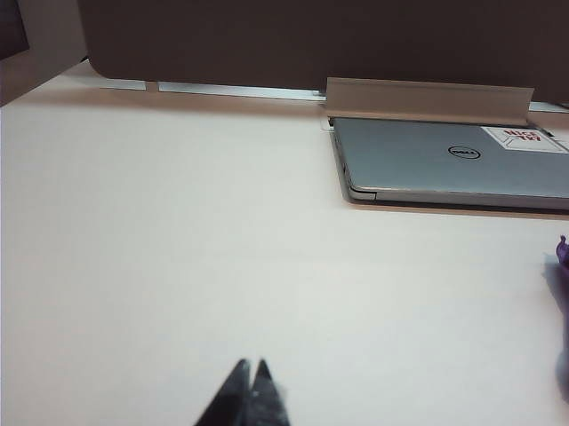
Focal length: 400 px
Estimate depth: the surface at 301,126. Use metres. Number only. 0.639
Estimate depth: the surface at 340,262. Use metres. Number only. 0.357
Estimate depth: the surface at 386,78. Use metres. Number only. 0.727
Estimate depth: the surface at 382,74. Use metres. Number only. 0.724
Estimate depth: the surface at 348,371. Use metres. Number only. 0.263
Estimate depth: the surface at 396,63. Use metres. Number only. 0.713
